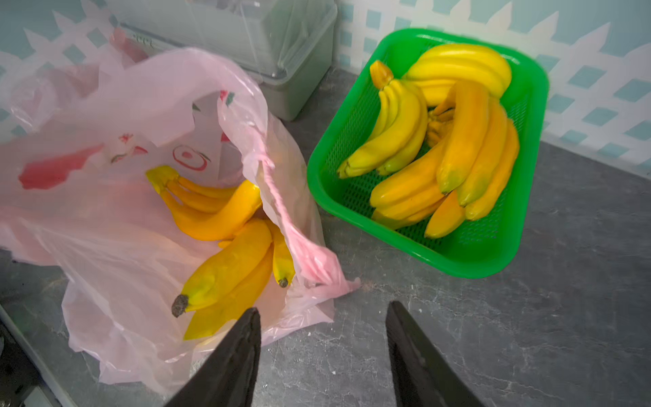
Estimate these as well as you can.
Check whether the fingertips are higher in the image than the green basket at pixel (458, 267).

No.

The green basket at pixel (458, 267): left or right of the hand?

Right.

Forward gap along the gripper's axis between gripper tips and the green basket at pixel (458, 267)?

5.4 inches.

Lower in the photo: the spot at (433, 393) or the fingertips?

The spot at (433, 393).

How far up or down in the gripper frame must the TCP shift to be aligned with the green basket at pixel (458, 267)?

Down: 3.7 inches.

